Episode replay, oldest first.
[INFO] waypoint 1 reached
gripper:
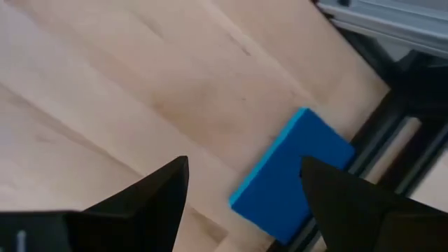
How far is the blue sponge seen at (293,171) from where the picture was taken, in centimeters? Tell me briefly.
It's roughly 19.7 centimeters from the lens.

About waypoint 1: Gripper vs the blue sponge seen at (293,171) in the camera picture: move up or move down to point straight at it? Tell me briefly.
Down, in its own frame.

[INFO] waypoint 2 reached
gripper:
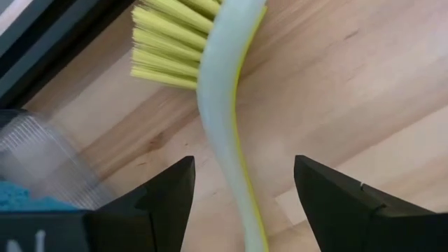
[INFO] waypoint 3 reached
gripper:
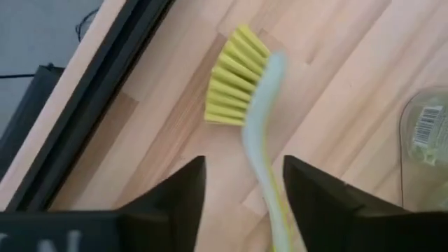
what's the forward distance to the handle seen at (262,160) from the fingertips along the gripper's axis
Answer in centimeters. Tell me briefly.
About 6.6 centimeters, forward only.

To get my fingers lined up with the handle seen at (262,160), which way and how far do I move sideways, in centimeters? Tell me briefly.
About 1.9 centimeters right.

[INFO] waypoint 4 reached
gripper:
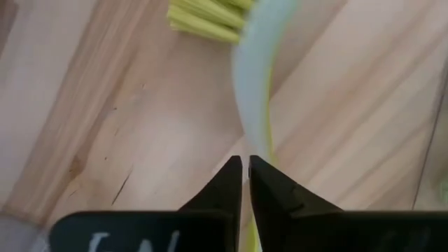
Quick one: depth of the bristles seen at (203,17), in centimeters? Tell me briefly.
It's about 10.0 centimeters away.

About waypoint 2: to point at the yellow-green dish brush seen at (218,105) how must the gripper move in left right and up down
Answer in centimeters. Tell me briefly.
1.3 centimeters left and 3.1 centimeters up should do it.

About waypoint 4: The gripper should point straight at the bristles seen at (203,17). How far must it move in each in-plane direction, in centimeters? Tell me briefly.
2.0 centimeters left and 6.7 centimeters up, roughly.

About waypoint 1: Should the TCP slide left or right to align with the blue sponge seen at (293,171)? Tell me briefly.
Right, I think.

